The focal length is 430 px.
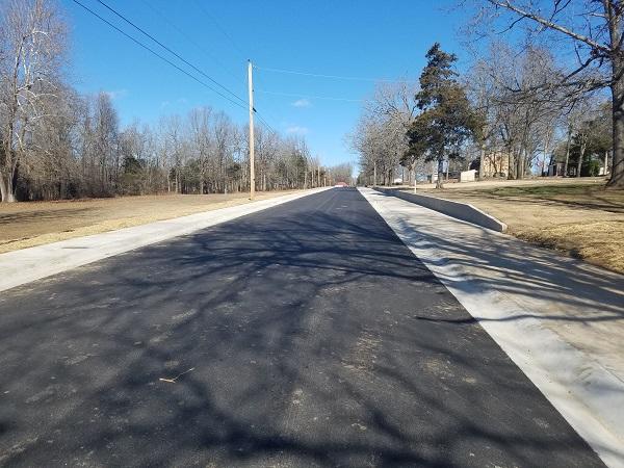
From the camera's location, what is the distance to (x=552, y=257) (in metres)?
8.54

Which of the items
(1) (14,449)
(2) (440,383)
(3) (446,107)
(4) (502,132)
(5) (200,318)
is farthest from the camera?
(4) (502,132)

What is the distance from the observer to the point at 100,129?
7075 centimetres

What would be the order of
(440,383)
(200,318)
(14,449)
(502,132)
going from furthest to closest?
(502,132) > (200,318) > (440,383) > (14,449)

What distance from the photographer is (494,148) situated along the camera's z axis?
206ft

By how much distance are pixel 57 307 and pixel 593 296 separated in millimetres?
7079

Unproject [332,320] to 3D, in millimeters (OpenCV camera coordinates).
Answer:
(237, 1017, 5043)

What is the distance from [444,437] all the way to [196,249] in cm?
875

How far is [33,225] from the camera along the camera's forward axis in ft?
59.8

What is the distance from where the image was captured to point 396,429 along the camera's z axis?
2.84 metres

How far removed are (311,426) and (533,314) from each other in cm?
349

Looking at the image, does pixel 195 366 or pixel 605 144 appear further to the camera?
pixel 605 144

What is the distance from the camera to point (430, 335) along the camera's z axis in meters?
4.62

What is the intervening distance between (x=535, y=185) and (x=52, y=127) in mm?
41733

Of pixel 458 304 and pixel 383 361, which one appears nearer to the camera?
pixel 383 361

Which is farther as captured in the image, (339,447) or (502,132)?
(502,132)

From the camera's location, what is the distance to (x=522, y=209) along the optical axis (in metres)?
16.9

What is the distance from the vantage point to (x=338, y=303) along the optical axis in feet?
19.0

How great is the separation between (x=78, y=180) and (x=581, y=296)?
198 feet

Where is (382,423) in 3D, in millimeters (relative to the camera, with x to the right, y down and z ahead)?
(472, 1275, 2895)

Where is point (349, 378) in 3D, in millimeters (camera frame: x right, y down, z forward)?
(314, 1192, 3566)

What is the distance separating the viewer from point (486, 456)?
2.58 meters

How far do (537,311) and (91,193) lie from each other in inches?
2454
